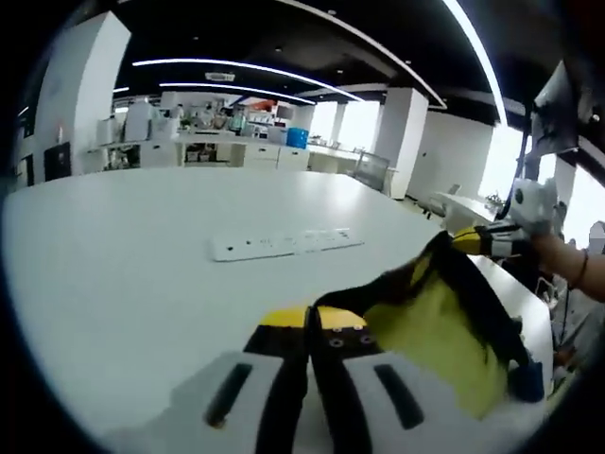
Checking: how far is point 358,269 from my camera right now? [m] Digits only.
0.319

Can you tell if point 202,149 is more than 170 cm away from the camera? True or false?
True.

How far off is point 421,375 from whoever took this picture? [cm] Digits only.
4.8

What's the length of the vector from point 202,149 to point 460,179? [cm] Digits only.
575.8

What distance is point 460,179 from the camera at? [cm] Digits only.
355.2

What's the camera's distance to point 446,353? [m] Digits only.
0.162

